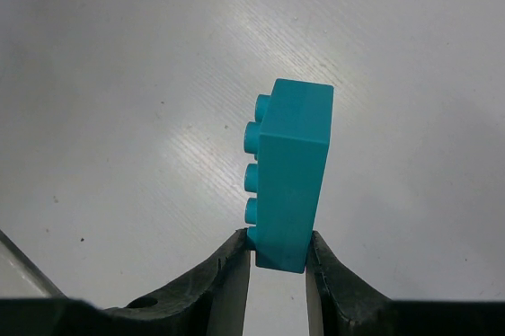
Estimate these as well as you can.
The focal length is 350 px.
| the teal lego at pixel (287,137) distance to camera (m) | 0.093 |
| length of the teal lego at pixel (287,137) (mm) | 69 |
